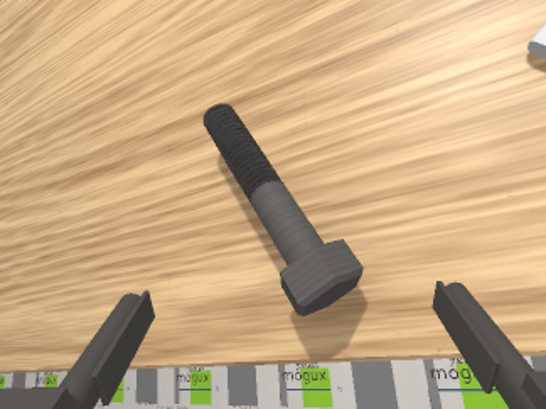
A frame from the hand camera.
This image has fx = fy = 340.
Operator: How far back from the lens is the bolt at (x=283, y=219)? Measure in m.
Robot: around 0.152 meters
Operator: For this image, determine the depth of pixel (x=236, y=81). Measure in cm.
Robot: around 22.3 centimeters
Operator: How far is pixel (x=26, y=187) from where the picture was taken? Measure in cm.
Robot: around 32.2 centimeters
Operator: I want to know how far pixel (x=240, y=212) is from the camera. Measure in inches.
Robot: around 7.7 inches
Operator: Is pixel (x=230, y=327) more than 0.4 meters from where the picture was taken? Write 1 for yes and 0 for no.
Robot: 0
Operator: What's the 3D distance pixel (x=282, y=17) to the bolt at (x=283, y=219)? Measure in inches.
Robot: around 5.4 inches
